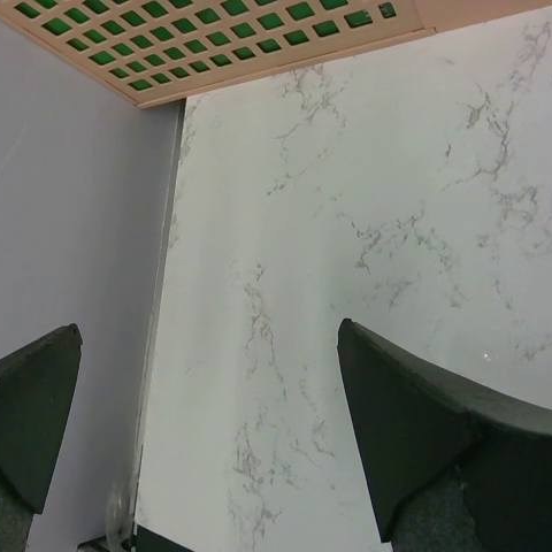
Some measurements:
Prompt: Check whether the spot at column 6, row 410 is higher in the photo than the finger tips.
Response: No.

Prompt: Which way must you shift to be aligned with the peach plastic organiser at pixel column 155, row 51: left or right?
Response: Left.

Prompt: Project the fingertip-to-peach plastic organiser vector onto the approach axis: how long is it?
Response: 26.0 centimetres.

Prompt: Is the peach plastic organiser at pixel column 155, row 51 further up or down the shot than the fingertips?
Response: Up.

